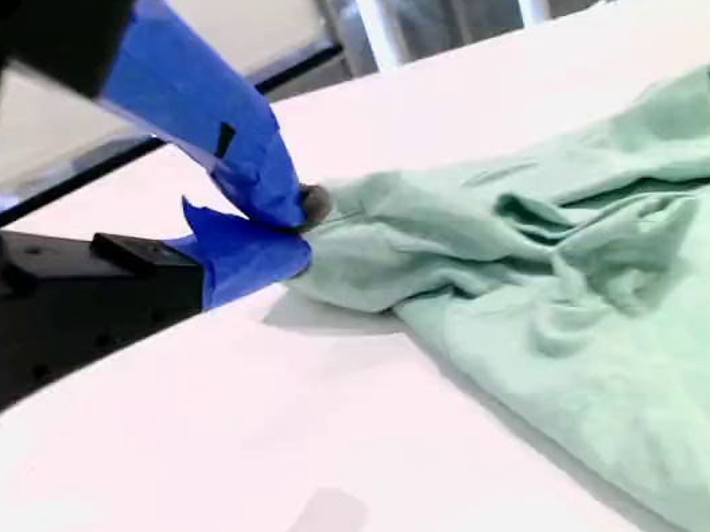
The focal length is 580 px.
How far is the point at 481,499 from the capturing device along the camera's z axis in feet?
0.419

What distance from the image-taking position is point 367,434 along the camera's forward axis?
16.2 cm

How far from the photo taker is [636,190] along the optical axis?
21.4cm

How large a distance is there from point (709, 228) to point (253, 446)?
156mm

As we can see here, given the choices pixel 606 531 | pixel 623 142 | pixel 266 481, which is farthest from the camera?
pixel 623 142

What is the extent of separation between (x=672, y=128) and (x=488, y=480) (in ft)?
0.641

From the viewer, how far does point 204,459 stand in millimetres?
185

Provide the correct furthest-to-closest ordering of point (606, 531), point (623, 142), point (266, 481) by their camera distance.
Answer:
point (623, 142) → point (266, 481) → point (606, 531)

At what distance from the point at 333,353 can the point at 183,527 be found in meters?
0.074

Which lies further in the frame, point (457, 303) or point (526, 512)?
point (457, 303)

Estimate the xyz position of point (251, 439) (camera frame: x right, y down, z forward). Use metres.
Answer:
(-0.032, 0.059, 0.183)

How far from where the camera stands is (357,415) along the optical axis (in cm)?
17.1

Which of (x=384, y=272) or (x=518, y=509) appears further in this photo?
(x=384, y=272)

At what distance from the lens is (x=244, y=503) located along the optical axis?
15.9 centimetres

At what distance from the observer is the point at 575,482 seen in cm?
12.1

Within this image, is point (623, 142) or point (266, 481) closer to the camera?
point (266, 481)

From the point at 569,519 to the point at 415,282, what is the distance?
10.0 cm

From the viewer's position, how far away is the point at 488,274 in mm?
192

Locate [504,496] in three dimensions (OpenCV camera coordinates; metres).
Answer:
(0.032, 0.054, 0.126)

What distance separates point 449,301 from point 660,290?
0.061m

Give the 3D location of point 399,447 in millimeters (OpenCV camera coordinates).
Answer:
(11, 52, 152)

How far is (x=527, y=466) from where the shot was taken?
0.426 feet

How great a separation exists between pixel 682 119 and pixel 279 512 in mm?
228
